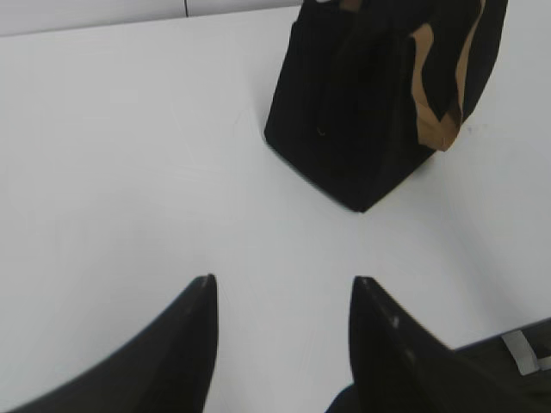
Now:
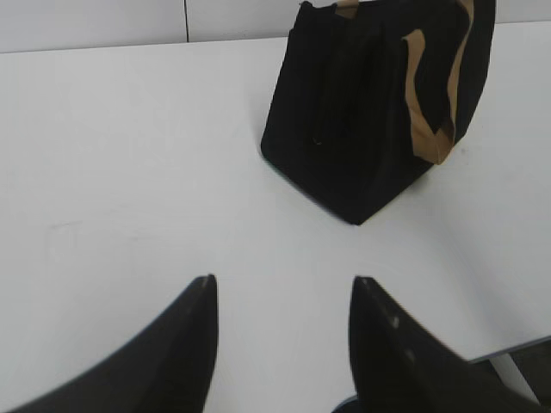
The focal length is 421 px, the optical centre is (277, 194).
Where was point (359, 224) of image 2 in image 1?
[363, 212]
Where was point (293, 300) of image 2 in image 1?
[298, 292]
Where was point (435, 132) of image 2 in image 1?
[441, 119]
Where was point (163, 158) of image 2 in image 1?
[165, 146]
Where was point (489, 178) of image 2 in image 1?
[496, 159]
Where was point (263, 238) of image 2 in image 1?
[268, 229]
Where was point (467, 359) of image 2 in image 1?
[466, 344]
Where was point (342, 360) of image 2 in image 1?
[346, 350]
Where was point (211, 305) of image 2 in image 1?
on the gripper
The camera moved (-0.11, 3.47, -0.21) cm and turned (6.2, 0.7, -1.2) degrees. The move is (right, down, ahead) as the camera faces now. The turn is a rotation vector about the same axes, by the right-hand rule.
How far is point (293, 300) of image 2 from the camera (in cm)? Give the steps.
Match in image 1: (298, 292)
Lens distortion: small
With the camera's turn undone = (298, 292) rotated by (-6.2, -0.7, 1.2) degrees = (291, 342)
Shift in y = 342 - 300 = 42 px
Pixels from centre = 342 - 194 = 148 px
Depth = (focal length × move down - pixels from centre × move ahead) / shift = (421 × 3.47 - 148 × (-0.21)) / 42 = (1460.87 - (-31.08)) / 42 = 1491.95 / 42 = 35.5 cm
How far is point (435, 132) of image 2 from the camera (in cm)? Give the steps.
Match in image 1: (441, 119)
Lens distortion: small
With the camera's turn undone = (441, 119) rotated by (-6.2, -0.7, 1.2) degrees = (434, 169)
Shift in y = 169 - 132 = 37 px
Pixels from centre = 169 - 194 = -25 px
Depth = (focal length × move down - pixels from centre × move ahead) / shift = (421 × 3.47 - (-25) × (-0.21)) / 37 = (1460.87 - 5.25) / 37 = 1455.62 / 37 = 39.3 cm
